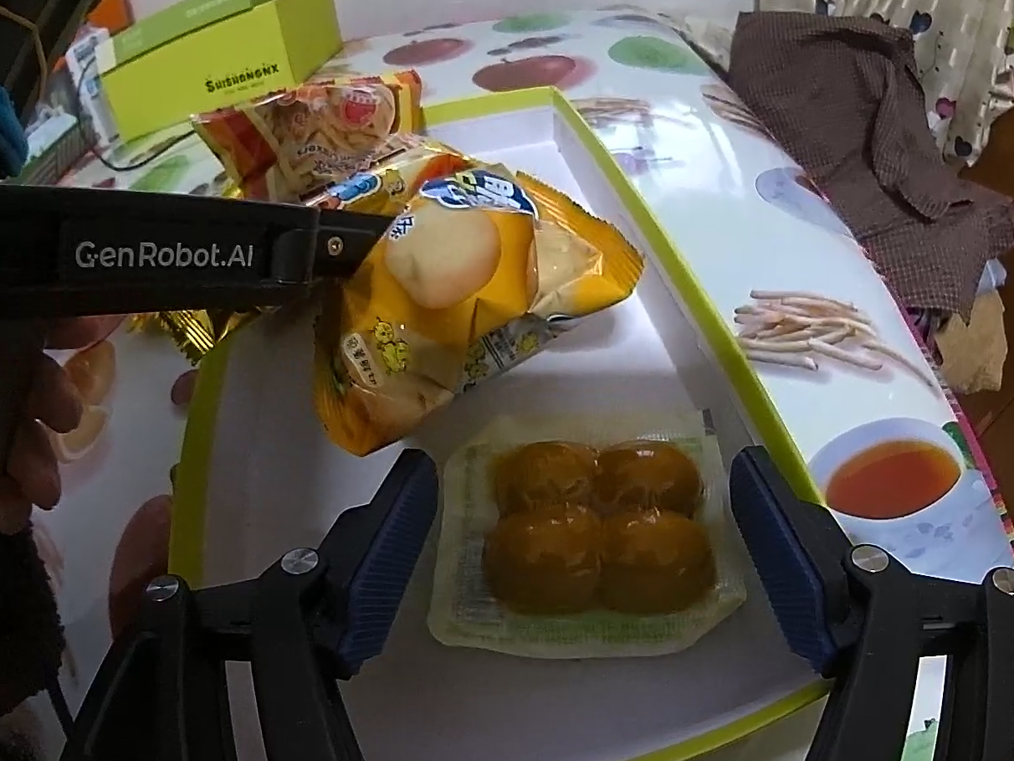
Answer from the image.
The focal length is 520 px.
the way the lime-green box at (264, 50) has to move sideways to be horizontally centred in the shot: right.
The horizontal direction the yellow snack bag at (488, 259) must move in the image to reach the lime-green box at (264, 50) is left.
Toward the lime-green box at (264, 50), the yellow snack bag at (488, 259) must move in the image in this vertical direction: up.
Pushing the lime-green box at (264, 50) to the yellow snack bag at (488, 259) moves it, in depth from the camera, closer
